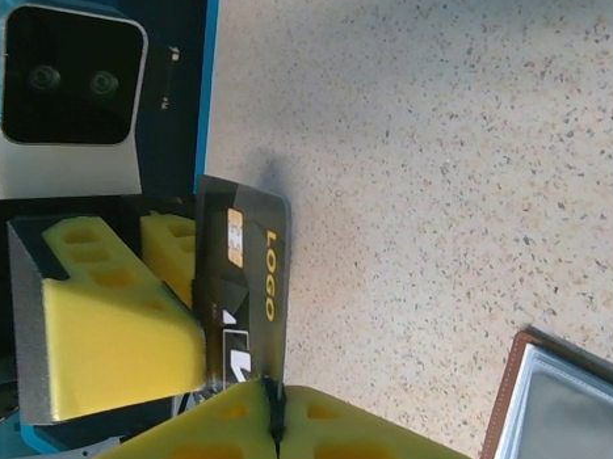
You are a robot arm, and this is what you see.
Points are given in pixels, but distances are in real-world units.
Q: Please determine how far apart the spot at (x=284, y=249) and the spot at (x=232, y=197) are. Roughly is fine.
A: Estimated: 2 cm.
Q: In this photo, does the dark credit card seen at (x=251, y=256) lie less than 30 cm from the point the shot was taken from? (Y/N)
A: Y.
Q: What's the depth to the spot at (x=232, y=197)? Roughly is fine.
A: That's 11 cm.
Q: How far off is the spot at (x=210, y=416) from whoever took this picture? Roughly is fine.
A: It's roughly 8 cm from the lens.
